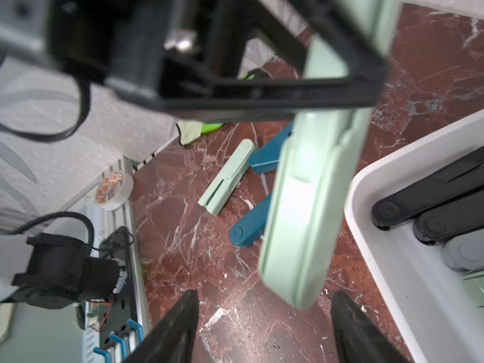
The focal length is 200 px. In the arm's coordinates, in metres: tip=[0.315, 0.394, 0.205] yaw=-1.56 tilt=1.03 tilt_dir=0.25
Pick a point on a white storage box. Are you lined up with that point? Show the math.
White storage box: at (449, 331)
Going straight down, the gripper lands at: (320, 305)
Error right in the picture ≈ 0.122 m
Error up in the picture ≈ -0.020 m
Picture right, in the arm's axes = (cos(yaw), sin(yaw)) = (cos(-1.56), sin(-1.56)) = (0.011, -1.000)
Picture up, in the arm's axes = (-sin(yaw), cos(yaw)) = (1.000, 0.011)
Move = error right × picture right + error up × picture up = 0.122 × (0.011, -1.000) + (-0.020) × (1.000, 0.011) = (-0.019, -0.122) m
Target = tip + move = (0.315, 0.394) + (-0.019, -0.122) = (0.296, 0.272) m
Distance to move = √((-0.019)² + (-0.122)²) = 0.123 m
Lined up (within 0.02 m)? 0.123 ≥ 0.02, so no
